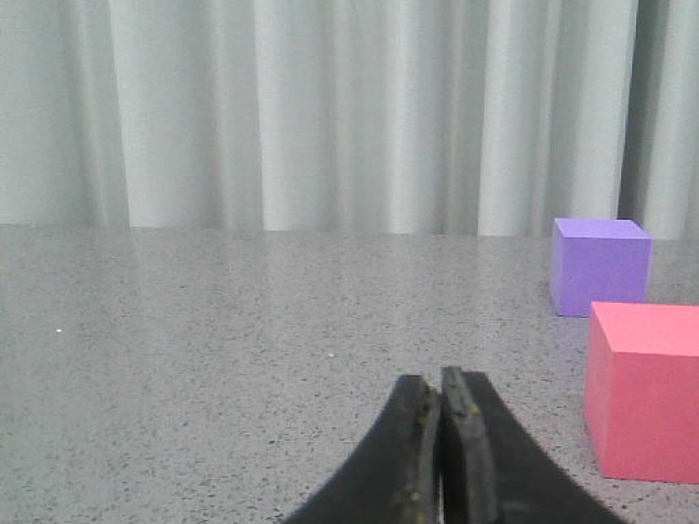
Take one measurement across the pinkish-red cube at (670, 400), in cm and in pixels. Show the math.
Real size ≈ 8.2 cm
Opposite edges: (665, 481), (678, 305)
Size in pixels = √((678 − 665)² + (481 − 305)²) = 176 px
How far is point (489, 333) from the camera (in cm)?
45.1
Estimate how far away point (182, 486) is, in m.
0.284
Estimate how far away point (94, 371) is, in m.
0.386
